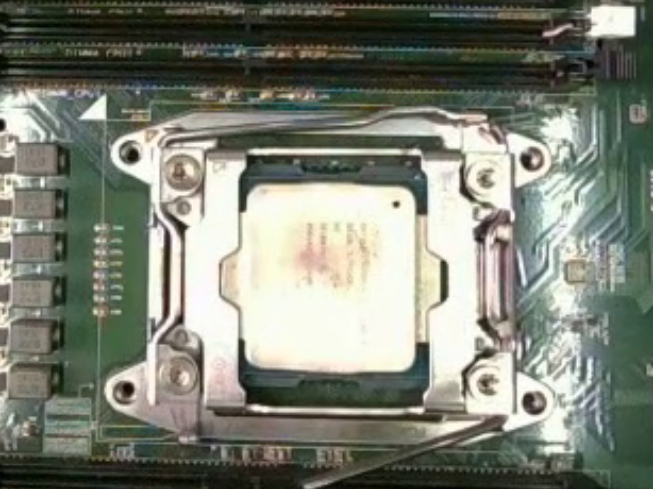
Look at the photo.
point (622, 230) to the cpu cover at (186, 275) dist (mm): 102
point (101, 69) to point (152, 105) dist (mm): 15
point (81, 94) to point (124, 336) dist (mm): 58
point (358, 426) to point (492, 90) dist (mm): 84
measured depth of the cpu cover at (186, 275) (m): 0.192
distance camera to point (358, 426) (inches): 7.9
